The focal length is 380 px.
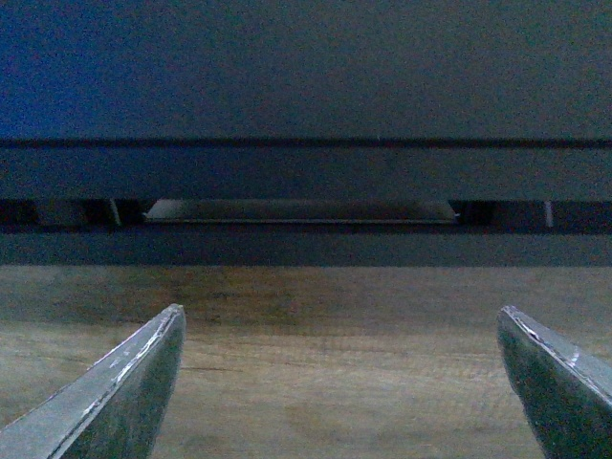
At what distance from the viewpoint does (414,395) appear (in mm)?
377

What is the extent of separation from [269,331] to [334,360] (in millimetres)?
69

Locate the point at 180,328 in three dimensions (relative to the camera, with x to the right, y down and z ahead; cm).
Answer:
(-3.2, 2.4, 9.8)

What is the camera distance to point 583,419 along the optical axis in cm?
7.3

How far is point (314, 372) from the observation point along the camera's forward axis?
366 millimetres

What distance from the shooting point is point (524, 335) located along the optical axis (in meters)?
0.088

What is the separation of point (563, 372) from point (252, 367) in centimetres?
32.0

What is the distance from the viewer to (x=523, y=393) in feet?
0.292

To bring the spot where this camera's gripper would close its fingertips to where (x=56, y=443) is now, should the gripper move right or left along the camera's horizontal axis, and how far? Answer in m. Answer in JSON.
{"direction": "left", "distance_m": 0.046}

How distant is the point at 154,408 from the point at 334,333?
0.276 m

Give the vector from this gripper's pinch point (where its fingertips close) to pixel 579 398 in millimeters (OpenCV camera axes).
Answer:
(45, 10, -27)

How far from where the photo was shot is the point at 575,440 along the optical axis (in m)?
0.075

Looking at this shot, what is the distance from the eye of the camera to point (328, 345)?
352mm

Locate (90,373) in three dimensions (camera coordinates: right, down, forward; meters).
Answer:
(-0.041, 0.027, 0.072)

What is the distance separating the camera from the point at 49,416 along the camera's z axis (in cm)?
6.2

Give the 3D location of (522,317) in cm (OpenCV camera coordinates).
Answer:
(5.3, 2.0, 9.2)

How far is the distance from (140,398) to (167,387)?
0.041 ft

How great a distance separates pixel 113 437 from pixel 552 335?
3.67 inches

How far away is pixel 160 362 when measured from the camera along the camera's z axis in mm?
85

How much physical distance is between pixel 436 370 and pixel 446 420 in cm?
6.8
